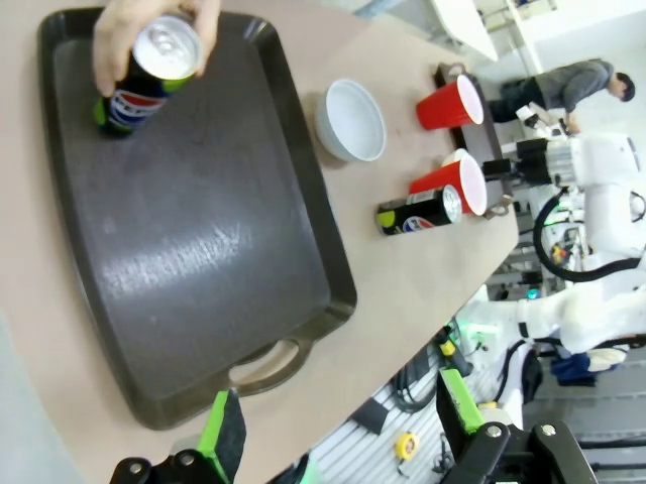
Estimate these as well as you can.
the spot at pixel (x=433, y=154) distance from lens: 68.8cm.
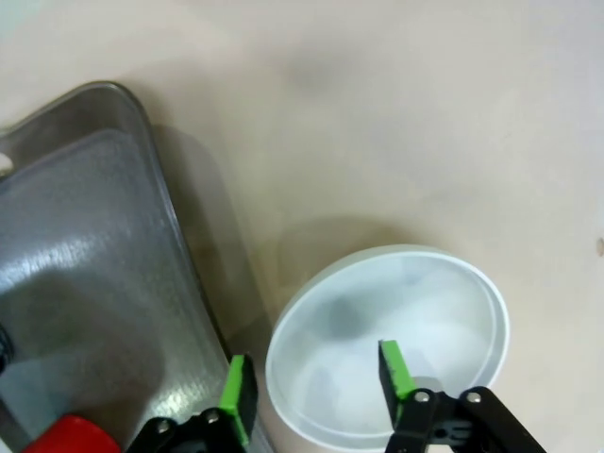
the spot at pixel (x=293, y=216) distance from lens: 16.3cm.
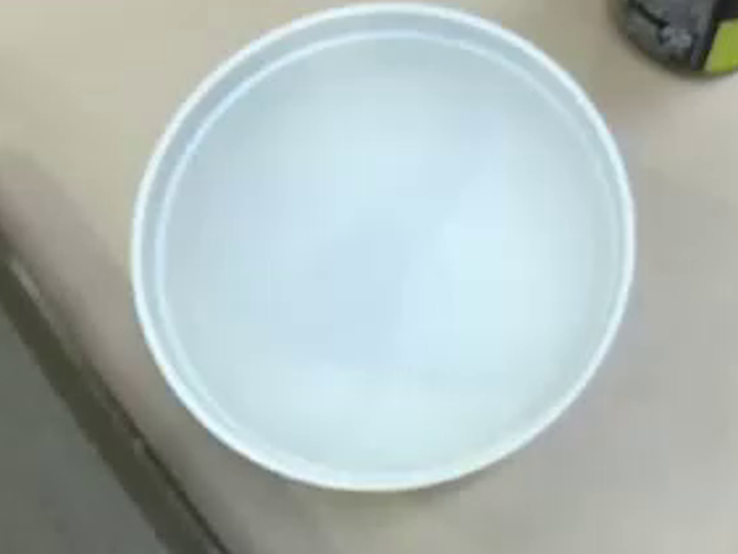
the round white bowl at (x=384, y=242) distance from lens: 25.5cm.
